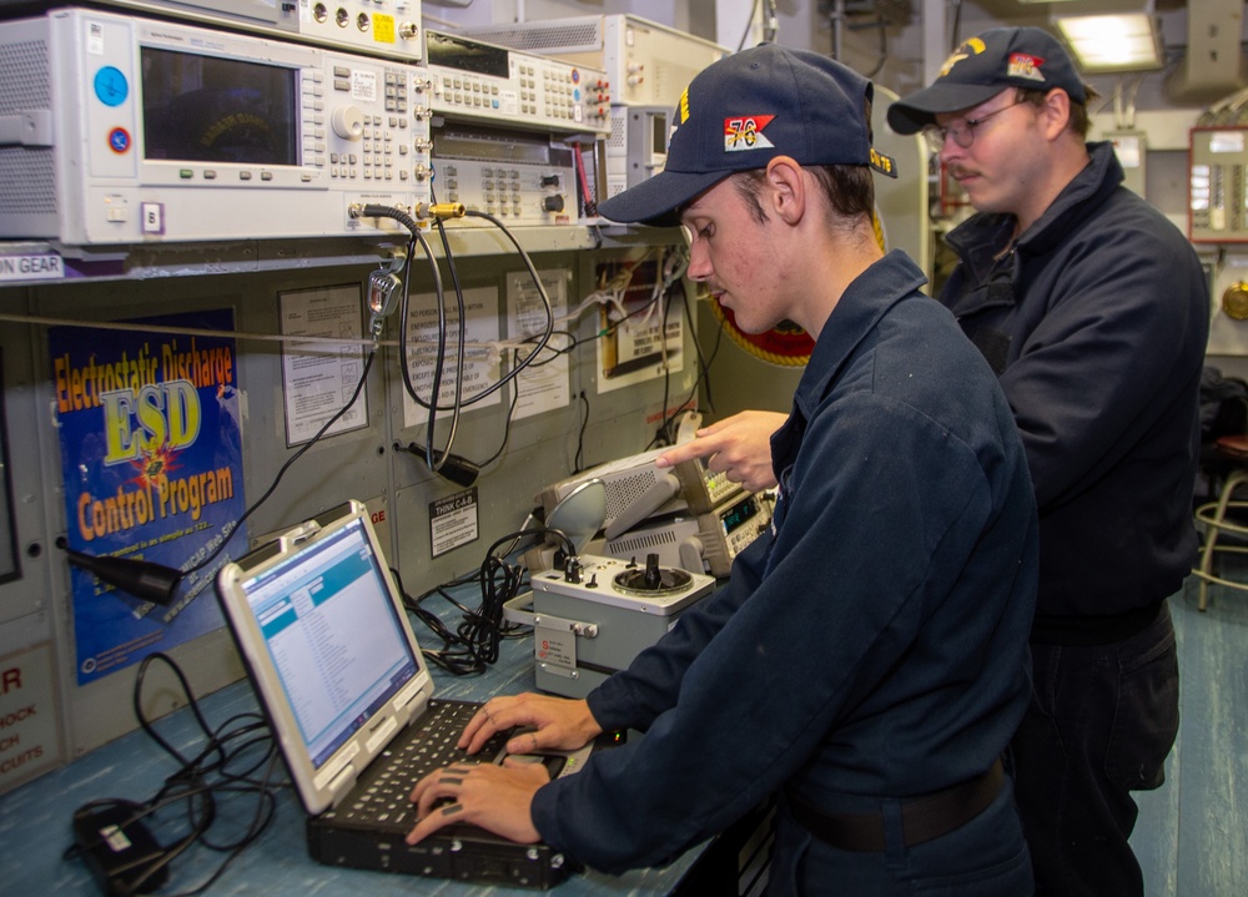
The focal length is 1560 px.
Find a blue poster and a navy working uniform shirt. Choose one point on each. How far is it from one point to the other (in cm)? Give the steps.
Blue poster: pixel (149, 474), depth ≈ 171.3 cm
Navy working uniform shirt: pixel (838, 606), depth ≈ 128.4 cm
Offset in the image plane ≈ 70.5 cm
Depth offset = 171.3 - 128.4 = 42.9 cm
Total distance = √(offset in the image plane² + depth offset²) = √(70.5² + 42.9²) = 82.5 cm
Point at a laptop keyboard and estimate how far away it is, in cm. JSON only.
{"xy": [416, 764], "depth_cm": 159.7}
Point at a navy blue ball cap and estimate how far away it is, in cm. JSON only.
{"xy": [755, 126], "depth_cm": 141.5}
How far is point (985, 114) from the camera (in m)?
2.055
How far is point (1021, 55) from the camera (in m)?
2.018
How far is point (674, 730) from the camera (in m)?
1.327
